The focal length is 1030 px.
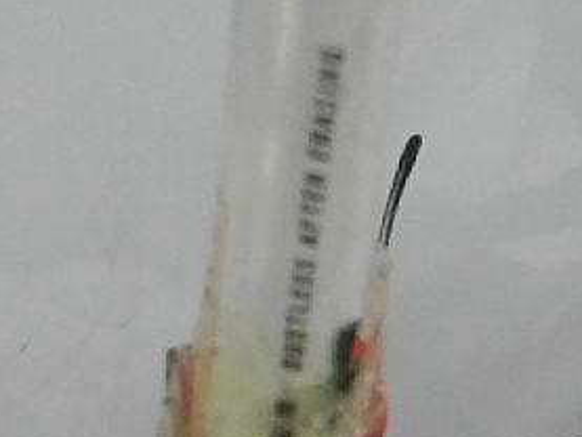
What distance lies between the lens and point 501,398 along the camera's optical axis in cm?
37.6

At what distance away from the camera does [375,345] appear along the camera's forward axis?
3.94 inches

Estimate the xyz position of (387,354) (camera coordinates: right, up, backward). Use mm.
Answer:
(29, -41, -311)

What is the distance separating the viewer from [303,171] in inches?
3.43

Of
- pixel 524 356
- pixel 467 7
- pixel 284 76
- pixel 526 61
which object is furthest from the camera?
pixel 524 356

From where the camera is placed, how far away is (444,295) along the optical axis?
322 millimetres

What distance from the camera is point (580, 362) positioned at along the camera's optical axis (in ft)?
1.354

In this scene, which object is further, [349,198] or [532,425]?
[532,425]

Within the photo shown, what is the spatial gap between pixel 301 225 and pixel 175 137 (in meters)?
0.136

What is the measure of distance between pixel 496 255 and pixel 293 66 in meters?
0.260

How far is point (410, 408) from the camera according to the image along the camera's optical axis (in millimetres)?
333

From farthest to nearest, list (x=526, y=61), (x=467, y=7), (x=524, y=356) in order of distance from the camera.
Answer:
(x=524, y=356) → (x=526, y=61) → (x=467, y=7)

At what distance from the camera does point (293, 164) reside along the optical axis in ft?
0.286

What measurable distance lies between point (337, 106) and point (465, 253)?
0.241m

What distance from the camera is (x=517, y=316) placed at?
0.362 meters

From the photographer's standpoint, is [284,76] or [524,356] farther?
[524,356]

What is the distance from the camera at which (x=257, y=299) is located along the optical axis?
9.1 centimetres

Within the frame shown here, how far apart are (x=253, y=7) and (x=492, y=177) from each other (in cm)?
23.9

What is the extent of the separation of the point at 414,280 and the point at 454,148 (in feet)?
0.135

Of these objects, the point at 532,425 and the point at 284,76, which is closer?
the point at 284,76

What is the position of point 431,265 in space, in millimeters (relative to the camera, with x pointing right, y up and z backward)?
(42, -14, -310)

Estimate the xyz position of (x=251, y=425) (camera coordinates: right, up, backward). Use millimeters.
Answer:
(-4, -19, -94)
